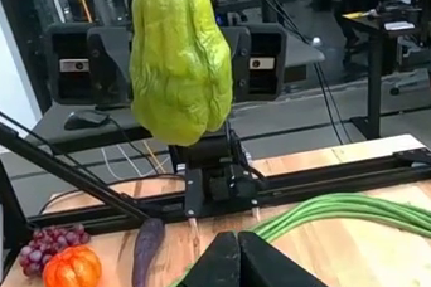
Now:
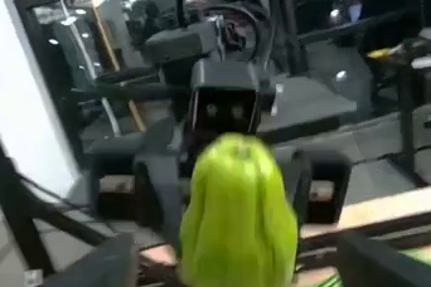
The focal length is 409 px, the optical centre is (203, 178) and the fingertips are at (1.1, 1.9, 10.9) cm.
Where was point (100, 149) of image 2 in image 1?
[54, 29]
